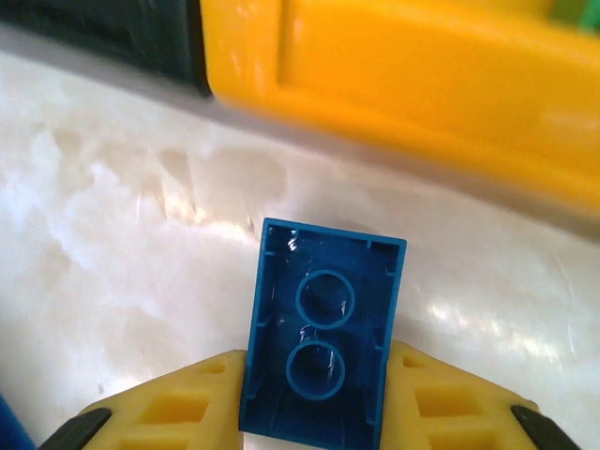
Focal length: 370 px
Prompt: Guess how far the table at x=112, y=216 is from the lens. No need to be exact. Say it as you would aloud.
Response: Eleven centimetres

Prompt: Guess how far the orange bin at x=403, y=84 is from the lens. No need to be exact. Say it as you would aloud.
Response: Seven centimetres

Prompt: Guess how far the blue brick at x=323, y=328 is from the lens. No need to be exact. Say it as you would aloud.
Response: Eight centimetres

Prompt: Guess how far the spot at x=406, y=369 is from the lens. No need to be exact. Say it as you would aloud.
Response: Eight centimetres

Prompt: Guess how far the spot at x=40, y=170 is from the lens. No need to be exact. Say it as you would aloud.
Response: Twelve centimetres

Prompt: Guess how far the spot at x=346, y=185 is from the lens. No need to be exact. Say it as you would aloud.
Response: Eleven centimetres

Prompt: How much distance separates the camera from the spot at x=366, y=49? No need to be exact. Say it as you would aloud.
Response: Six centimetres

